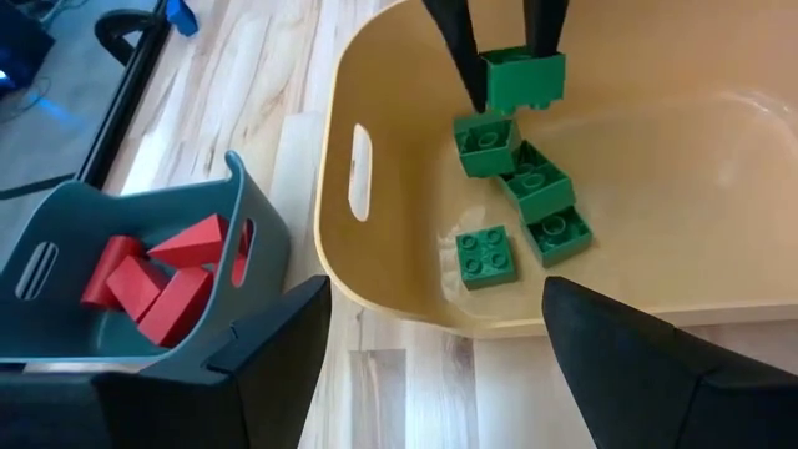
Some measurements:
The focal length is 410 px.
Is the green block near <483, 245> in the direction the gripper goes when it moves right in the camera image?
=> Yes.
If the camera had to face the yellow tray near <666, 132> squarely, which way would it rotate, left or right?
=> Right.
